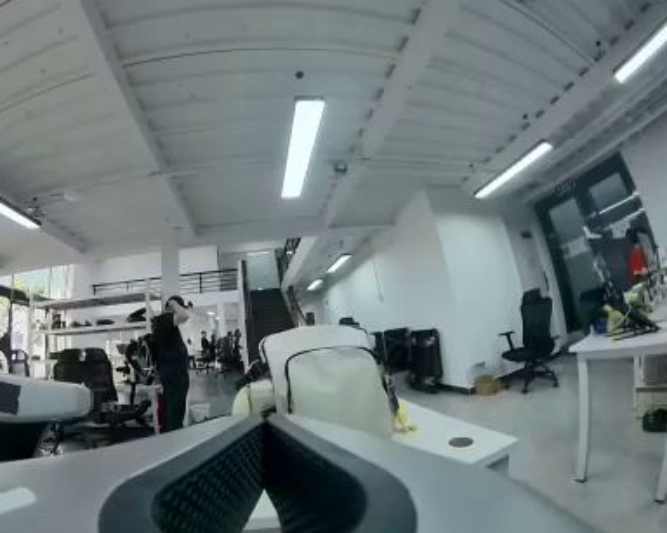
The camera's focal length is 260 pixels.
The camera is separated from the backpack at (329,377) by 57.2 cm.
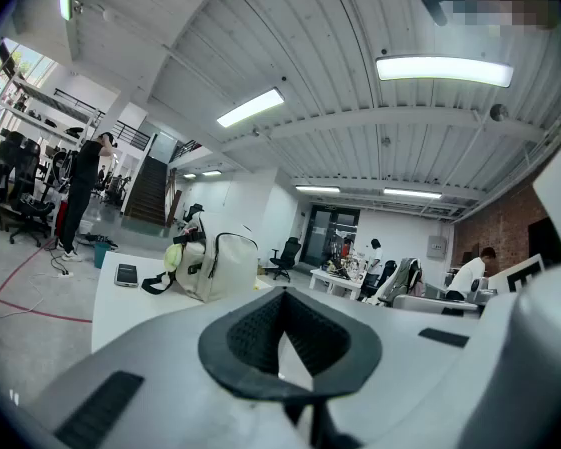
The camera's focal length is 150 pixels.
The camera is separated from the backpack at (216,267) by 48.3 cm.
